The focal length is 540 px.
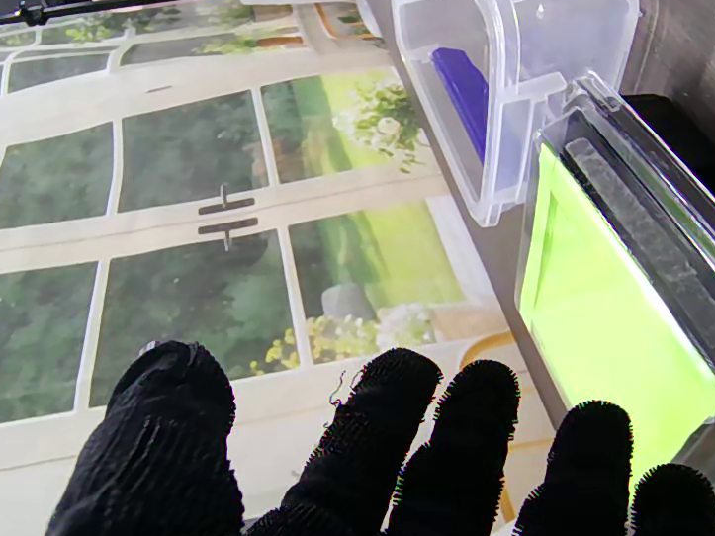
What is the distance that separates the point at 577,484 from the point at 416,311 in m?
0.439

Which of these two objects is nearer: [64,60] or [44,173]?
[44,173]

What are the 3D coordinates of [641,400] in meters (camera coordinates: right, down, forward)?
(0.101, 0.047, 0.186)

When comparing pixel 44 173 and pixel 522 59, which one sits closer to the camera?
pixel 522 59

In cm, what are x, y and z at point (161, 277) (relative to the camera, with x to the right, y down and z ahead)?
(-21.2, 1.1, 59.5)

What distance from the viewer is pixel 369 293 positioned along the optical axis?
22.29 inches

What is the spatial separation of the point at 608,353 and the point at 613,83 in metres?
0.125

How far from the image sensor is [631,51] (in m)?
0.237

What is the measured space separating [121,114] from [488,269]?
1.927 feet

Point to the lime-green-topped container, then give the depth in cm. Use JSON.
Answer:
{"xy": [615, 329], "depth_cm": 19.6}

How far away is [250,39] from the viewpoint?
3.106ft

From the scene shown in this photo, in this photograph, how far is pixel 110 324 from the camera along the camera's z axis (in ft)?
1.817

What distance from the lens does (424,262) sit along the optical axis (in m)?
0.597

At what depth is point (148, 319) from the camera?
21.85 inches

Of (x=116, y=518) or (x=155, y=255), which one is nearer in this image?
(x=116, y=518)

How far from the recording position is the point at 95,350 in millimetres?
533

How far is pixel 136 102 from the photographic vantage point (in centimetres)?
83.3

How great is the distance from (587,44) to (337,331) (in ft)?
1.192
